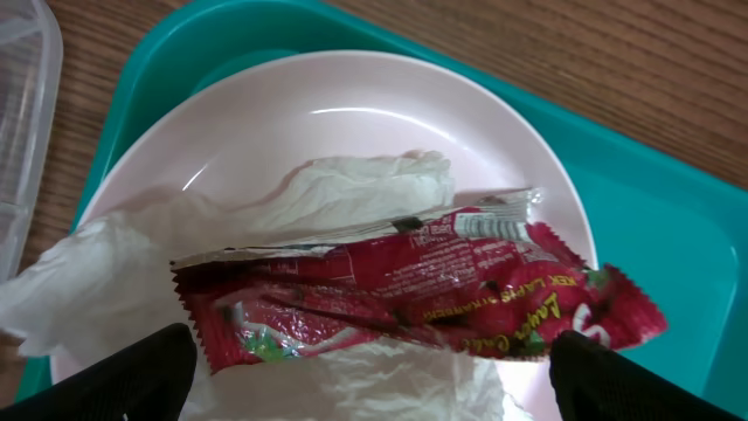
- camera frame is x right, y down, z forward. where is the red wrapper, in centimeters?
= (2.8, 2.1, 11.8)
